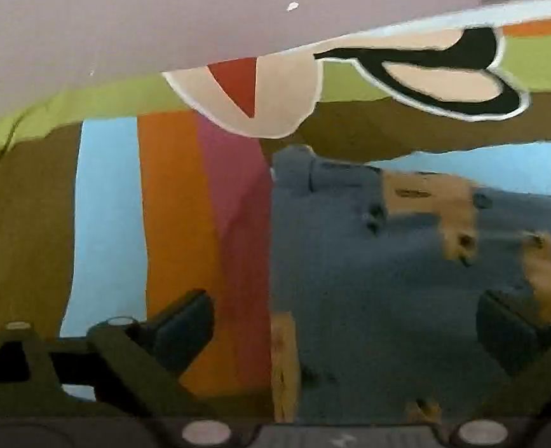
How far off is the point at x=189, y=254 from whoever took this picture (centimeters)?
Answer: Looks like 24.6 cm.
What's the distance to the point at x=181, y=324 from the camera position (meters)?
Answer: About 0.125 m.
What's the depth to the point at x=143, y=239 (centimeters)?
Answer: Maybe 25.5 cm.
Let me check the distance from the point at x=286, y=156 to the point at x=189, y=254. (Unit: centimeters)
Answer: They're about 7.2 cm apart.
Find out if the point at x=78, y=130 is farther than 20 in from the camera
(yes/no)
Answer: No.
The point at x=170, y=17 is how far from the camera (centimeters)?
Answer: 37.6 cm, roughly.
